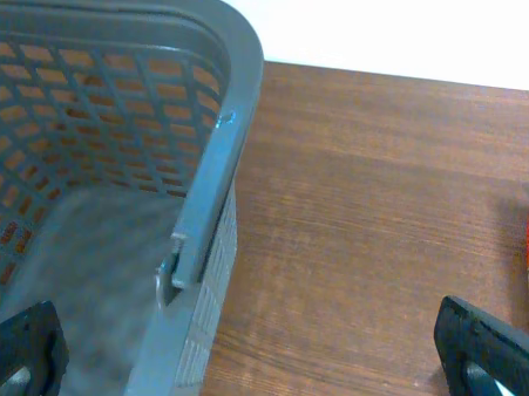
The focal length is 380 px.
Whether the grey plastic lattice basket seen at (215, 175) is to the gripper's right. no
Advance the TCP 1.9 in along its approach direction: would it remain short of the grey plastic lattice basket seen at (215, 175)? yes
